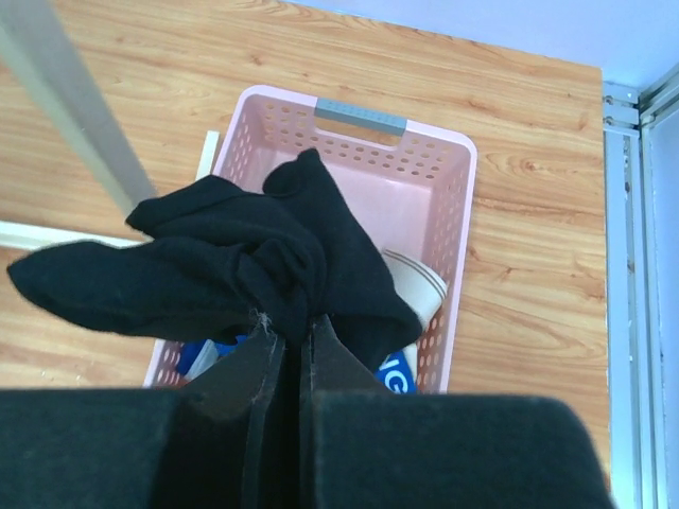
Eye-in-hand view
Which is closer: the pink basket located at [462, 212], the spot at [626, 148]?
the pink basket located at [462, 212]

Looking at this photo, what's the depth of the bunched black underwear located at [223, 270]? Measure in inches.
about 5.1 in

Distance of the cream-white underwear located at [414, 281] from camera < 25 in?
yes

